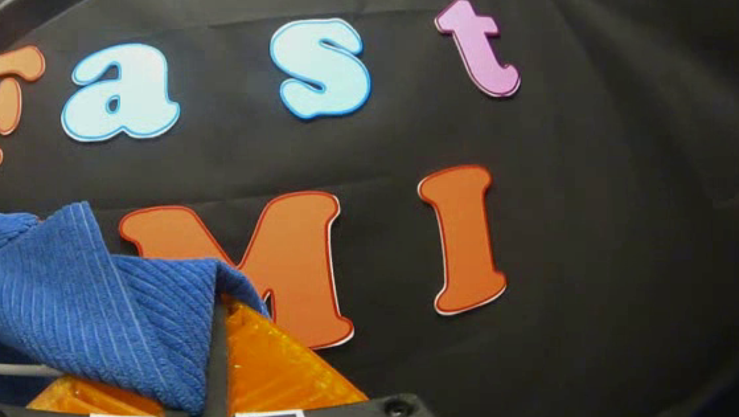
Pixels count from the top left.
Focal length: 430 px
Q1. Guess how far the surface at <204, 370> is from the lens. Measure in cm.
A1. Its depth is about 9.6 cm.

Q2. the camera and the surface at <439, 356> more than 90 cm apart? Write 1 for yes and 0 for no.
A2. 0

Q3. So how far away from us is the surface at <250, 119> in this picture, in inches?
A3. The depth is 25.5 in.

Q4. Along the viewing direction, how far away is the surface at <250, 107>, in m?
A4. Roughly 0.652 m from the viewpoint.

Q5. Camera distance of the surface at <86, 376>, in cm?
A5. Its depth is about 8.2 cm.

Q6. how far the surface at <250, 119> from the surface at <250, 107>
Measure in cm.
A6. It's about 2.4 cm.

